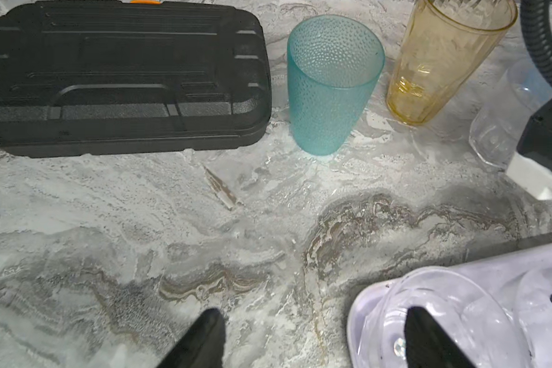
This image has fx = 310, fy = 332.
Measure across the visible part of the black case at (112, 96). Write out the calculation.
Actual size ≈ 14.6 cm
Edge pixels: (108, 0), (115, 152)
Apparent size = √((115 − 108)² + (152 − 0)²) = 152 px
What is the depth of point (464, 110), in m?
0.393
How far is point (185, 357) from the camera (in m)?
0.073
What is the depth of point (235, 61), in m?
0.296
